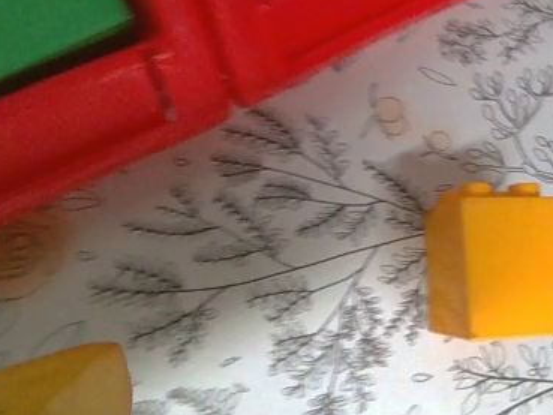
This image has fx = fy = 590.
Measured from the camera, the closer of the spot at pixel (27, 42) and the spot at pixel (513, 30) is the spot at pixel (27, 42).
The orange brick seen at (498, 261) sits 15.5 cm from the camera.
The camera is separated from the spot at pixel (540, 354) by 18.5 cm.
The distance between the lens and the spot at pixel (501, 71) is 19.7 cm.
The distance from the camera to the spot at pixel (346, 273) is 18.3 cm.
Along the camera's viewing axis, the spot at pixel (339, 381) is 17.8 cm out.
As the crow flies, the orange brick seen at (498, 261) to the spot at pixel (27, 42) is 13.3 cm.
